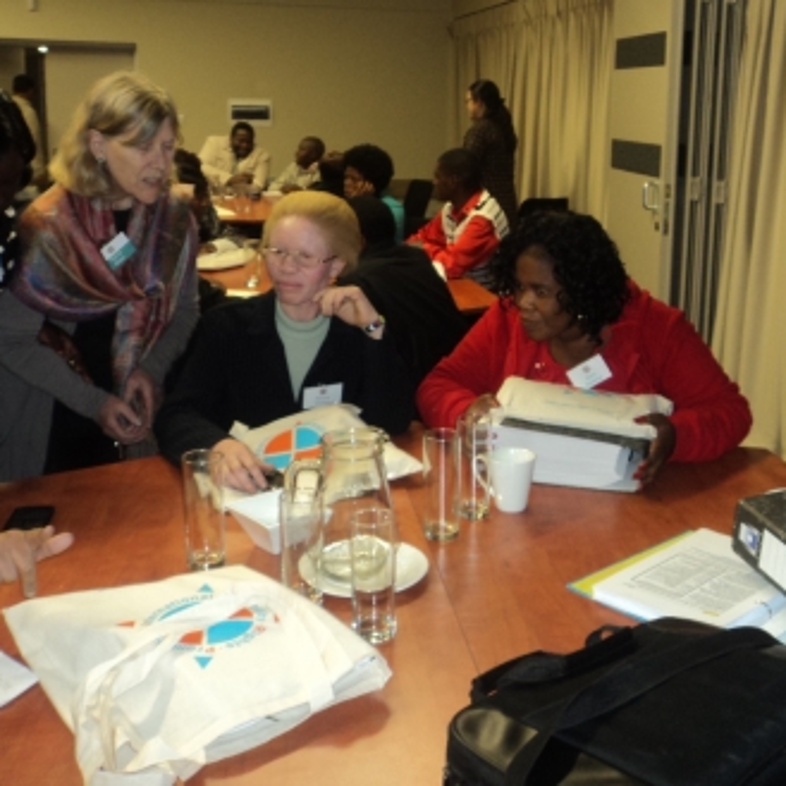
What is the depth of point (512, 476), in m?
1.758
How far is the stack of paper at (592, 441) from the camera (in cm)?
186.6
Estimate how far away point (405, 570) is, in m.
1.498
